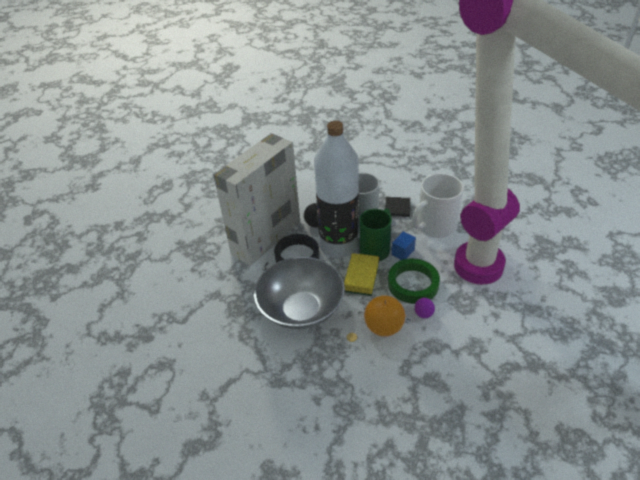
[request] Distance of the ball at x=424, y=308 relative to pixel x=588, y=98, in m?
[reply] approx. 0.98 m
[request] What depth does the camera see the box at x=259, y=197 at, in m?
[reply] approx. 1.18 m
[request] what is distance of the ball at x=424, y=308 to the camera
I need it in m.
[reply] approx. 1.10 m
